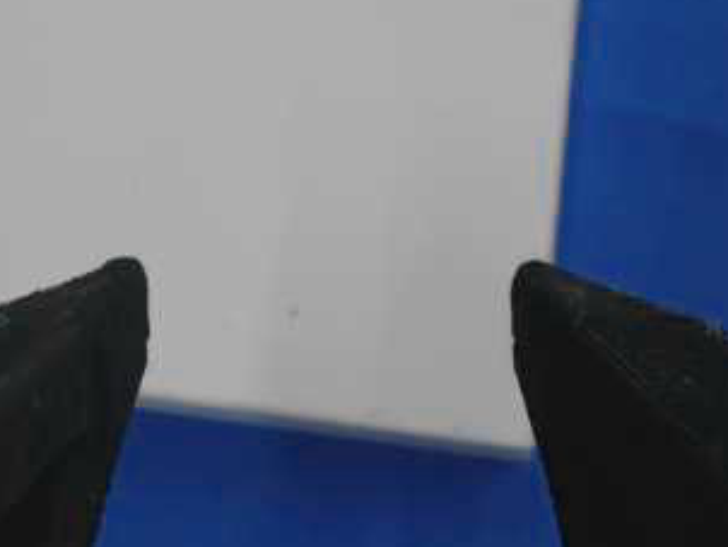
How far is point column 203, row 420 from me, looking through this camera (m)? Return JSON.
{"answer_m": 0.299}
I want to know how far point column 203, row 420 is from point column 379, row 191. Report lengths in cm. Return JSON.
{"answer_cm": 5.7}
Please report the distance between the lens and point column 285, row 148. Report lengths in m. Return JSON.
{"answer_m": 0.305}
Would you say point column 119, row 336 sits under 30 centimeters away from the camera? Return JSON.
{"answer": true}
